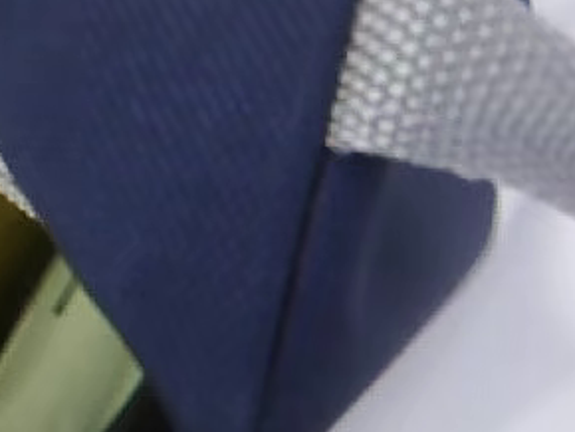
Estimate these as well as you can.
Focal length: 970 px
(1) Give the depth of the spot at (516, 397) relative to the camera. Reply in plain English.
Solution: It's 37.0 cm away.
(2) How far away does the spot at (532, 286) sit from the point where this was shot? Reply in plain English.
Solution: The camera is 37.4 cm from the spot at (532, 286).
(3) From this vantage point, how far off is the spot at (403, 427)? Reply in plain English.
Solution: 36.2 cm or so.
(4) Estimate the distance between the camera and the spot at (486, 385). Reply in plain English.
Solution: Depth: 36.8 cm.
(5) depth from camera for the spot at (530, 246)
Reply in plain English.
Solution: Looks like 37.5 cm.
